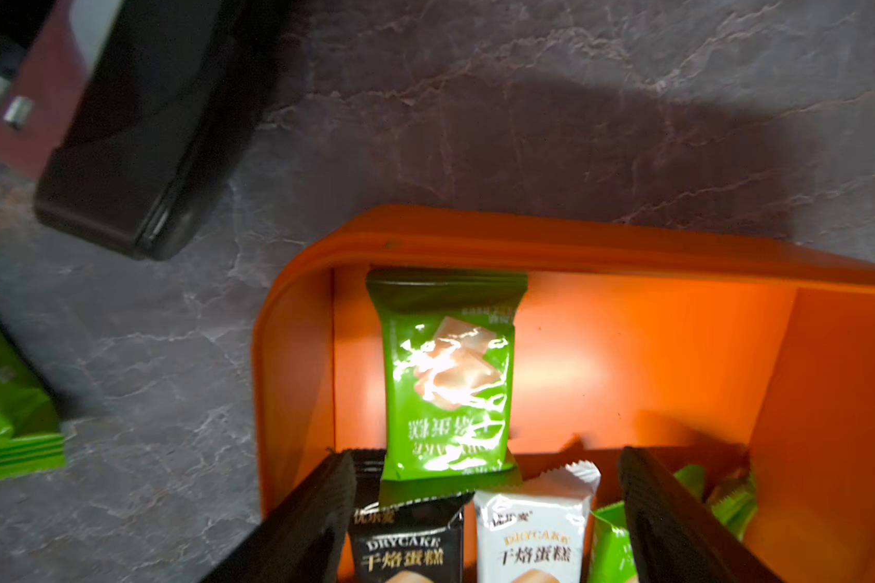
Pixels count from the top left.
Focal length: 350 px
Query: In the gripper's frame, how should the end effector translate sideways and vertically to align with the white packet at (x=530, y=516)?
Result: In the gripper frame, pointing the fingers straight at the white packet at (x=530, y=516) calls for a shift of 17 millimetres right and 59 millimetres down.
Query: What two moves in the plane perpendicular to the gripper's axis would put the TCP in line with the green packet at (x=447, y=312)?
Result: In the gripper's frame, pointing the fingers straight at the green packet at (x=447, y=312) calls for a shift of 13 millimetres left and 26 millimetres up.
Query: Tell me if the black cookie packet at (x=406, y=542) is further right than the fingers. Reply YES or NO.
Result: NO
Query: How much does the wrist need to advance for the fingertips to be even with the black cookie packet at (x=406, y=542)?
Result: Roughly 12 millimetres.
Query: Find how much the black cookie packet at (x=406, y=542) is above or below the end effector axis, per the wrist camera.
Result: The black cookie packet at (x=406, y=542) is 59 millimetres down.
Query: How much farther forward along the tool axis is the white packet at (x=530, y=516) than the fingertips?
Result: Around 22 millimetres forward.
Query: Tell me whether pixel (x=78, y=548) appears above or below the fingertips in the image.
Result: In the image, pixel (x=78, y=548) is below the fingertips.
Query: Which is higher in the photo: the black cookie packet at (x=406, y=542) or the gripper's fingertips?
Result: In the photo, the gripper's fingertips appear higher than the black cookie packet at (x=406, y=542).
